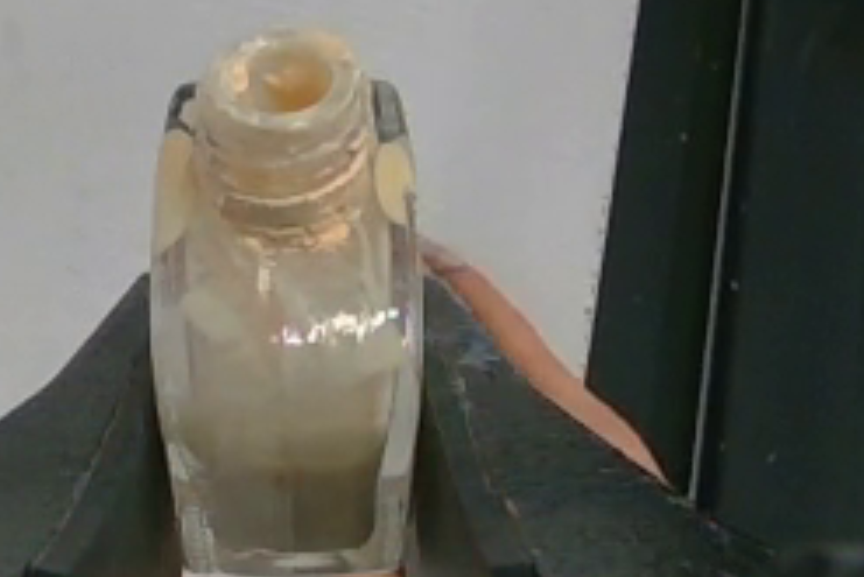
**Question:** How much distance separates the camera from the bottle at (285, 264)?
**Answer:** roughly 10.6 cm

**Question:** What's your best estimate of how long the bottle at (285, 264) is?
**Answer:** roughly 4.6 cm

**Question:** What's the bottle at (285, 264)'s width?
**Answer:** roughly 2.1 cm

